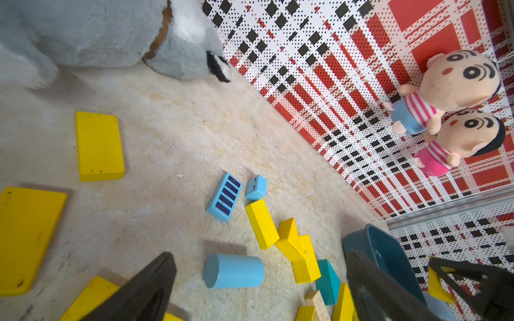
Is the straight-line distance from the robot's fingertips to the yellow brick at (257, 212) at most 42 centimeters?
yep

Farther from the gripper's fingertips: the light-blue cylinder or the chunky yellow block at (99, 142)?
chunky yellow block

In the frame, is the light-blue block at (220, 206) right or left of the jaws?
left

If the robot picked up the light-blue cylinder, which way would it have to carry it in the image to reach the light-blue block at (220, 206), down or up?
up

